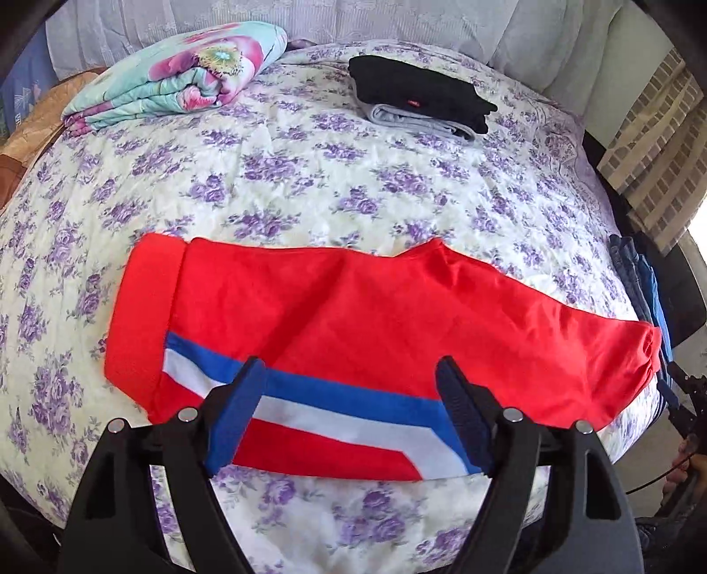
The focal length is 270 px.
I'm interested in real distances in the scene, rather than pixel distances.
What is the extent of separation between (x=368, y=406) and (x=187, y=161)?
0.311 metres

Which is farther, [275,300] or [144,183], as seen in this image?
[144,183]

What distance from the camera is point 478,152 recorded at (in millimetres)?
424

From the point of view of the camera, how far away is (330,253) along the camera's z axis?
0.202 metres

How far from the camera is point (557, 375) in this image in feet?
0.626

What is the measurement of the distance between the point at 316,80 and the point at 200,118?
0.331 meters

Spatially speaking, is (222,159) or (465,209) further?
(465,209)

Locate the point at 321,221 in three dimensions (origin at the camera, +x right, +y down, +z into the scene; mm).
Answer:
(-27, -65, 252)

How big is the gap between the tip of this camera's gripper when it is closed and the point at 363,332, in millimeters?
51

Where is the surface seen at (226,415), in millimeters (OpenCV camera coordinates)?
(-40, 40, 75)

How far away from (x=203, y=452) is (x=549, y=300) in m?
0.326

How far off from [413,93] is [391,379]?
452 millimetres

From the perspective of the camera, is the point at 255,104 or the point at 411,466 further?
the point at 255,104

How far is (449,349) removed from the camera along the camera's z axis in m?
0.189

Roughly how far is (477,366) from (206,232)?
0.822 feet

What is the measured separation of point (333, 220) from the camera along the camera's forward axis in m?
0.255

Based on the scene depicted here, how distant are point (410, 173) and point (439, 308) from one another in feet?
0.677

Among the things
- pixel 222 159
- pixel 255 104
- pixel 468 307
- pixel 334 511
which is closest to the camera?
pixel 334 511

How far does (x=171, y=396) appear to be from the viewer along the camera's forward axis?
0.120 m

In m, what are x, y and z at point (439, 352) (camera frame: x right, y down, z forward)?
(0.065, 0.045, 0.187)

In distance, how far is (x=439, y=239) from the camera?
0.243 m

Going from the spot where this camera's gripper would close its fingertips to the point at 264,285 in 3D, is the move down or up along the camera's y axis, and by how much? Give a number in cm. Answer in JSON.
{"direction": "up", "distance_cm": 3.9}

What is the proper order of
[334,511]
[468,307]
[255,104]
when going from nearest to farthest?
[334,511] → [468,307] → [255,104]

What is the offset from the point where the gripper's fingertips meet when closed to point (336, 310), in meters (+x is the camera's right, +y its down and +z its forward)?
(-0.008, -0.022, 0.050)

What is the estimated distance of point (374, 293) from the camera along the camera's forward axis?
0.194 m

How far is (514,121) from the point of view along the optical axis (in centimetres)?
52.8

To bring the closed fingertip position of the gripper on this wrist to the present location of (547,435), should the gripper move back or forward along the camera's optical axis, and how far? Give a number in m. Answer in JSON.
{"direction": "back", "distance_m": 0.070}
